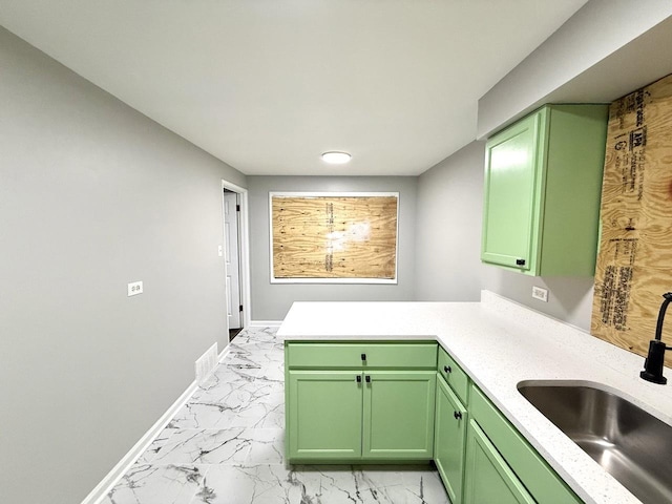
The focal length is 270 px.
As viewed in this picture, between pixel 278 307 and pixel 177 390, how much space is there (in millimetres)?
2028

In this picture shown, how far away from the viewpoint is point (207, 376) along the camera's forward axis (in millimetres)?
2828

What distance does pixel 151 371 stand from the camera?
199 centimetres

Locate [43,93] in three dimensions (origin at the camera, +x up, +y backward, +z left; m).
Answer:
(0.74, -1.25, 1.36)

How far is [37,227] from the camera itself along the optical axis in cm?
122

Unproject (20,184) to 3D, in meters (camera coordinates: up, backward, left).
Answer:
(0.29, -1.17, 1.37)

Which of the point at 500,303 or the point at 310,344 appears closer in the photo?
the point at 310,344

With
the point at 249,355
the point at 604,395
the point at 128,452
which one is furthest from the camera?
the point at 249,355

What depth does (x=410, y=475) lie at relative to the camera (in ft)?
5.59

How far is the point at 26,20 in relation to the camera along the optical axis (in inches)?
41.6

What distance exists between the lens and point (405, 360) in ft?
5.30

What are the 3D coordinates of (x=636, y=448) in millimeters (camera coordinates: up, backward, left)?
(-721, -984, -1101)

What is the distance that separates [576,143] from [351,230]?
3082 mm

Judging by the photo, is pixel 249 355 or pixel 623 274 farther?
pixel 249 355

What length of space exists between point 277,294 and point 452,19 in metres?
3.84

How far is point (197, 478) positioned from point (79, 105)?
2.26m

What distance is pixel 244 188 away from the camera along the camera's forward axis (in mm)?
3938

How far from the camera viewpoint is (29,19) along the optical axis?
105 centimetres

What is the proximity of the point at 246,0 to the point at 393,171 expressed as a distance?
121 inches

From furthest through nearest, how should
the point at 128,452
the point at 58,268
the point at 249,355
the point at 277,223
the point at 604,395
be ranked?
the point at 277,223, the point at 249,355, the point at 128,452, the point at 58,268, the point at 604,395

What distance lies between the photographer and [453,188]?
9.68ft

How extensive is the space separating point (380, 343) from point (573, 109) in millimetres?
1519

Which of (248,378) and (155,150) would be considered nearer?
(155,150)
